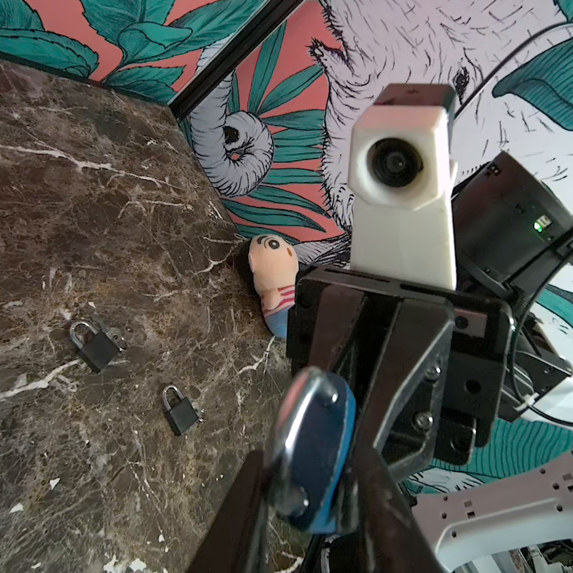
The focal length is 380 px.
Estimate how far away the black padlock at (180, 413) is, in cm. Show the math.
True span ≈ 5.0 cm
Edges: (163, 390), (190, 427)
Span in the image = √((190 − 163)² + (427 − 390)²) = 46 px
Distance = focal length × true span ÷ span in the image = 380 × 5.0 ÷ 46 = 41.3 cm
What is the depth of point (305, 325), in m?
0.195
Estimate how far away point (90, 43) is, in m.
0.586
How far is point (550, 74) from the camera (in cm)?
60.1
